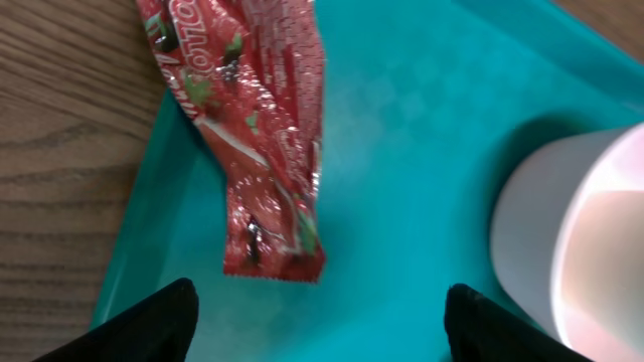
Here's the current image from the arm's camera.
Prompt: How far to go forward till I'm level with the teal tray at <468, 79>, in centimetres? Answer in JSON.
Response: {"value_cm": 9.5}

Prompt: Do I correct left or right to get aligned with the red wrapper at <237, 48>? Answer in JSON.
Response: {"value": "left"}

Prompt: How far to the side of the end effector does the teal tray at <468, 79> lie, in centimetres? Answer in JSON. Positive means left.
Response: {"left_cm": -7.2}

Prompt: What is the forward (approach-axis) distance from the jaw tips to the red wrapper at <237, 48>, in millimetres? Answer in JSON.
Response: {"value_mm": 47}

